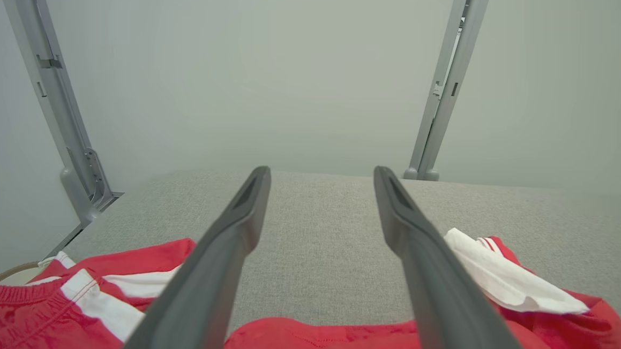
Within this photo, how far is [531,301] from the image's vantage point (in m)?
0.200

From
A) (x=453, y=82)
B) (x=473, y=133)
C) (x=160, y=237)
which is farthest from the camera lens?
(x=473, y=133)

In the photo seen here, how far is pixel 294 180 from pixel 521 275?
1.083ft

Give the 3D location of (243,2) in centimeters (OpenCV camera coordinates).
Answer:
(-15.4, -39.7, 57.6)

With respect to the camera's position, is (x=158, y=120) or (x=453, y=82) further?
(x=158, y=120)

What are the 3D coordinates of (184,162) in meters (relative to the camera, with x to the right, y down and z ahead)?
(-0.386, -0.036, 0.798)

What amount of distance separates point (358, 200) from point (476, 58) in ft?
1.691

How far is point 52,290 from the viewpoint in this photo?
0.214 m

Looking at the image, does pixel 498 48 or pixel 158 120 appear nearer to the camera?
pixel 498 48

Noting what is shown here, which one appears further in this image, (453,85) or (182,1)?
(453,85)

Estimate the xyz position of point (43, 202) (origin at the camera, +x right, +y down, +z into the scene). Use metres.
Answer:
(-0.637, 0.068, 0.601)

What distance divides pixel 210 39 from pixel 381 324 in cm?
67.3

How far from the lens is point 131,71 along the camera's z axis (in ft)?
2.167

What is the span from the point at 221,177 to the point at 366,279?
30.4 centimetres

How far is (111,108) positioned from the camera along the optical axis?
715mm

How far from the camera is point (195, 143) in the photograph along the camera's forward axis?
767 millimetres

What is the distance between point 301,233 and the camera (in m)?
0.342

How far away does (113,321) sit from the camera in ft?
0.717

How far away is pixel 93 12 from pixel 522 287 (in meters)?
0.930

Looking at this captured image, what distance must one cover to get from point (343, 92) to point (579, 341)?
24.06 inches

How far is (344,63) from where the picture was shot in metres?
0.641

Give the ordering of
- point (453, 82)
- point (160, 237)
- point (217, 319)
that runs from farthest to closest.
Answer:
point (453, 82) → point (160, 237) → point (217, 319)

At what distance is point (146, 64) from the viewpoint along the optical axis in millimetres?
650
